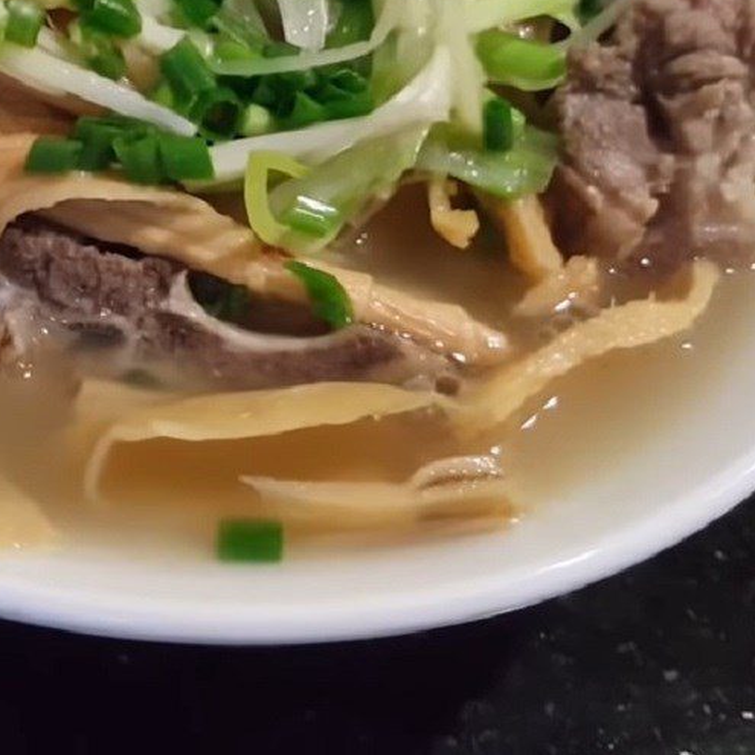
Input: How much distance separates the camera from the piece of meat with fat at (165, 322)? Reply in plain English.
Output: The piece of meat with fat at (165, 322) has a depth from the camera of 27.9 centimeters.
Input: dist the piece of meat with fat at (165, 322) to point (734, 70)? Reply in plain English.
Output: The Euclidean distance from the piece of meat with fat at (165, 322) to point (734, 70) measures 9.1 centimeters.
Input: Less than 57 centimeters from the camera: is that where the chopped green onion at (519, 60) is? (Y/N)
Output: Y
